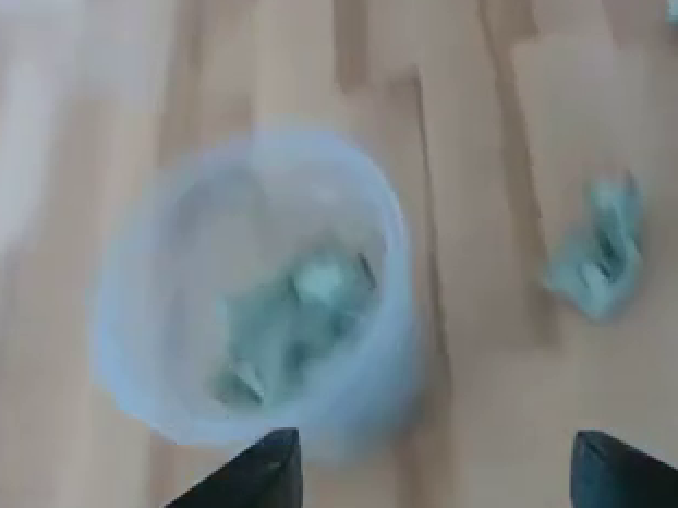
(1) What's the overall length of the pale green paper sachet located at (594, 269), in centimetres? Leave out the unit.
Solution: 5.1
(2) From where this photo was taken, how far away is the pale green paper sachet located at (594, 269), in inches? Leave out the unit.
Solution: 10.4
